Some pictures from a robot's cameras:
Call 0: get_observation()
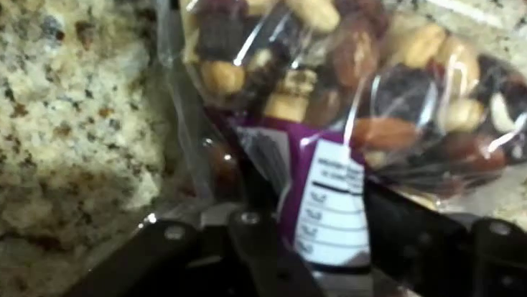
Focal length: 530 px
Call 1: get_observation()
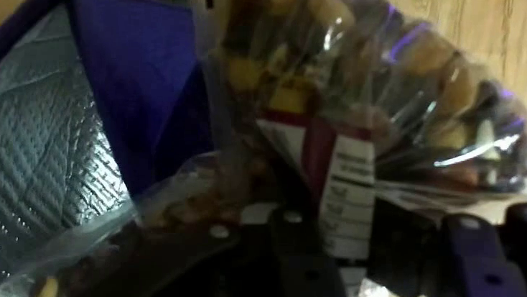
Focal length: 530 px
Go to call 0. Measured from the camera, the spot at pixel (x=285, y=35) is 14.9 cm away.
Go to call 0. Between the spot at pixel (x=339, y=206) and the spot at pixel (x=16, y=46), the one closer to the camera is the spot at pixel (x=339, y=206).
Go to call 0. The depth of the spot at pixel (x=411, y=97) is 15.1 cm.
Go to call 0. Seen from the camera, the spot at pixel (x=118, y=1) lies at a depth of 18.2 cm.
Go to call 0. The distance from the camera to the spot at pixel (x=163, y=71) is 18.8 cm.
